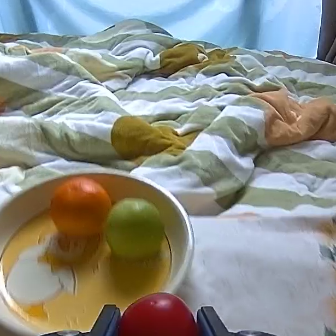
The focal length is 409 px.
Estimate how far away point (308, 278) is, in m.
0.344
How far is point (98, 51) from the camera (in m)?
1.153
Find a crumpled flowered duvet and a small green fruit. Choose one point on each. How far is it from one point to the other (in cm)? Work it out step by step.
Crumpled flowered duvet: at (150, 100), depth ≈ 97.5 cm
Small green fruit: at (133, 227), depth ≈ 34.2 cm
Offset in the image plane ≈ 29.9 cm
Depth offset = 97.5 - 34.2 = 63.3 cm
Straight-line distance = √(offset in the image plane² + depth offset²) = √(29.9² + 63.3²) = 70.0 cm
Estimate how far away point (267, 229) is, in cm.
40.5
